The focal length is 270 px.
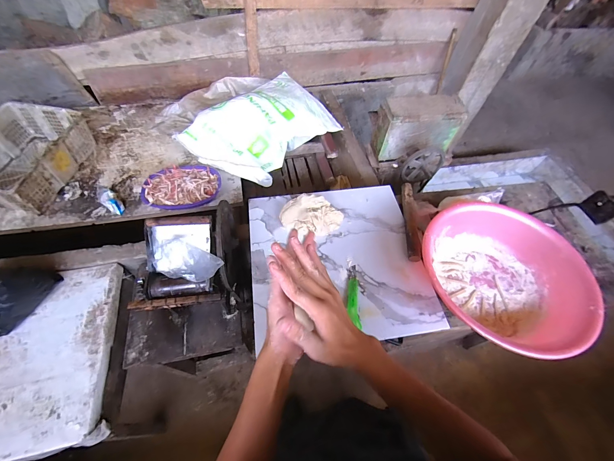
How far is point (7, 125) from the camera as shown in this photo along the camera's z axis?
1.199 m

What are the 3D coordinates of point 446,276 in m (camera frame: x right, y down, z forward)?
(0.411, 0.136, 0.807)

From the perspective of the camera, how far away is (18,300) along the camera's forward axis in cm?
83.9

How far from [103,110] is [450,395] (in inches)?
95.55

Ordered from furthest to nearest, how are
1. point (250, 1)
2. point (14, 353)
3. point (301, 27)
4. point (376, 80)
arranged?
point (376, 80) > point (301, 27) > point (250, 1) > point (14, 353)

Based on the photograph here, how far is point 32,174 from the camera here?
1012mm

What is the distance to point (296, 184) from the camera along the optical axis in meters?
1.506

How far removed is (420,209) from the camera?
0.935 meters

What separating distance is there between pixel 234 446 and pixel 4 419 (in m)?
0.881

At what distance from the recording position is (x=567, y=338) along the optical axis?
698 millimetres

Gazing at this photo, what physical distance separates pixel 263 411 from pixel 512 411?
1717 mm

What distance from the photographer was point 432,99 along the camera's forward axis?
121.5 cm

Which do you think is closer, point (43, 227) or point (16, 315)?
point (16, 315)

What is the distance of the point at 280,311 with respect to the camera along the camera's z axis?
0.340m

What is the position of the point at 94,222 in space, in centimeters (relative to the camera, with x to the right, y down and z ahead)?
(-85.3, -2.9, 109.5)

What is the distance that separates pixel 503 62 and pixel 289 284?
2167mm

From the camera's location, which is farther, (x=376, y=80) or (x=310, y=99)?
(x=376, y=80)

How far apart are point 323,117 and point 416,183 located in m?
0.606

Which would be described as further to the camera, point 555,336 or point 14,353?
point 14,353

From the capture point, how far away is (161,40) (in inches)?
53.24

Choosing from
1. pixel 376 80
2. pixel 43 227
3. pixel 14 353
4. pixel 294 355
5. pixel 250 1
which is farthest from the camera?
pixel 376 80

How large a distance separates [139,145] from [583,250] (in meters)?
1.836

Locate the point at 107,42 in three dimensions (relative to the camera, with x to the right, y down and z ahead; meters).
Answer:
(-0.943, -0.887, 1.294)
